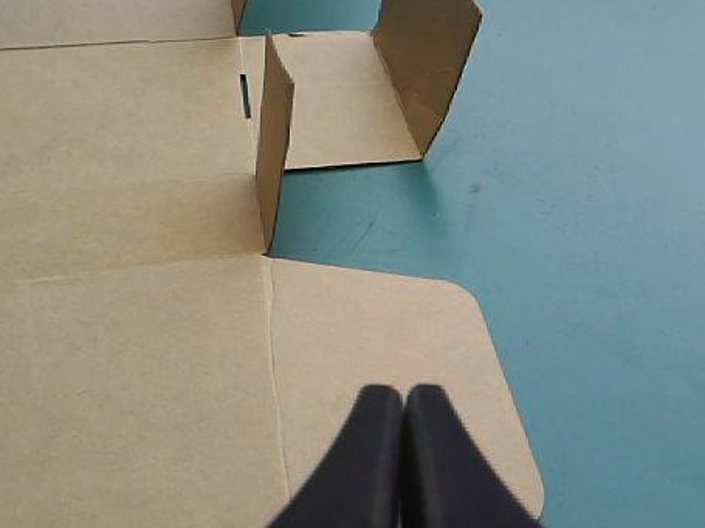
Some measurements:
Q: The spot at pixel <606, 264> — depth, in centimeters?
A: 39.9 centimeters.
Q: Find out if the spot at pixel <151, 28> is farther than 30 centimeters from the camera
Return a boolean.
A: True
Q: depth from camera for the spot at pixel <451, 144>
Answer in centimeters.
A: 48.3 centimeters.
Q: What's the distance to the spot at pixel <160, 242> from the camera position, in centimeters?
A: 40.7 centimeters.
